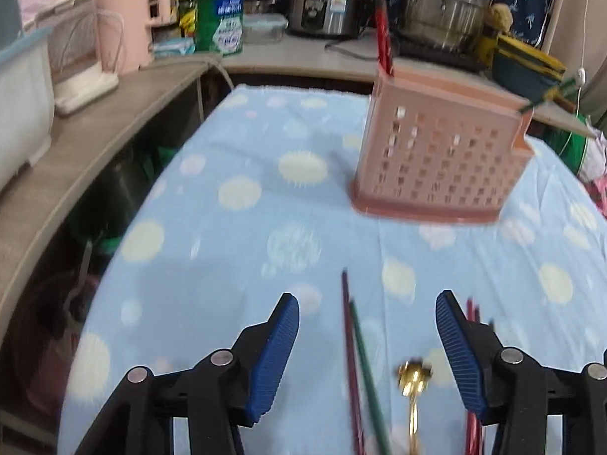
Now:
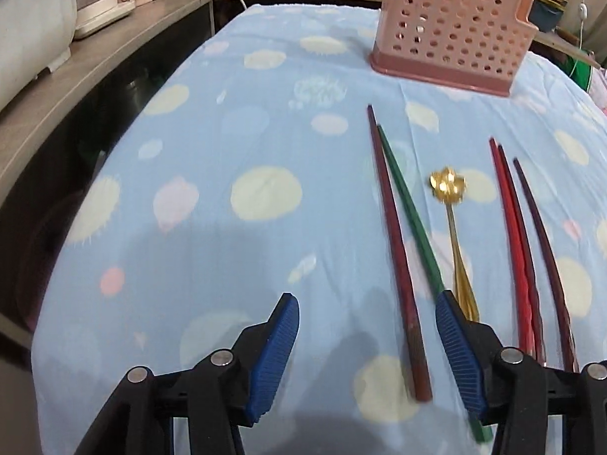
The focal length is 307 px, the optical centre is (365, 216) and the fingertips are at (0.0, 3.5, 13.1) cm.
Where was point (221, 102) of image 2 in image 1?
[195, 257]
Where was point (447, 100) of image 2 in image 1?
[428, 250]
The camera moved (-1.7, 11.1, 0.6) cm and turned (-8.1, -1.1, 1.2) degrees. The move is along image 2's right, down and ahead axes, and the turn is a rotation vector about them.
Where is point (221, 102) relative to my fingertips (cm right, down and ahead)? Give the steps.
Same point in image 1: (195, 257)
Lens distortion: too large to triangulate
Depth ≈ 24.7 cm
Right of the camera ≈ -13.3 cm
Down from the camera ≈ -10.5 cm
From the fingertips = (right, down, depth) - fingertips = (-13.3, -10.5, 24.7) - (0.0, 3.5, 13.1) = (-13.3, -14.0, 11.6) cm
Between the fingers? no
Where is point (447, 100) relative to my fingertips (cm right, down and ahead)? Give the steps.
Same point in image 1: (428, 250)
Lens distortion: too large to triangulate
Depth ≈ 30.1 cm
Right of the camera ≈ 8.7 cm
Down from the camera ≈ -12.3 cm
From the fingertips = (right, down, depth) - fingertips = (8.7, -12.3, 30.1) - (0.0, 3.5, 13.1) = (8.7, -15.8, 17.0) cm
Between the fingers? no
